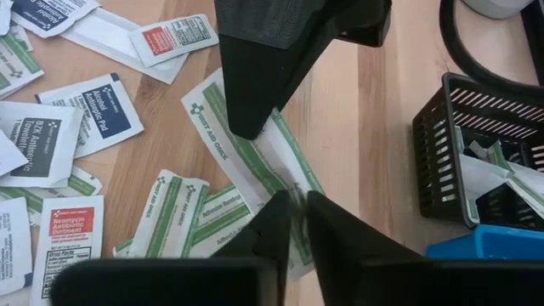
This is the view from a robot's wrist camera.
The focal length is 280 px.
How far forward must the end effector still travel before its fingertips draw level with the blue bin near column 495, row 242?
4.8 cm
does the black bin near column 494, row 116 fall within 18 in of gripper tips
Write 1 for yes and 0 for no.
1
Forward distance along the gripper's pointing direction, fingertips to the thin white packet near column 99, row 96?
9.2 cm
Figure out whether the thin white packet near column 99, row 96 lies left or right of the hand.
Left
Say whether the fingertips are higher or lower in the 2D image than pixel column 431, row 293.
Higher
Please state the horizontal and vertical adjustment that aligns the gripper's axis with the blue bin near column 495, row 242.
Right: 13.3 cm; down: 6.0 cm
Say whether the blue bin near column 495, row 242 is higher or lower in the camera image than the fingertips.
Lower
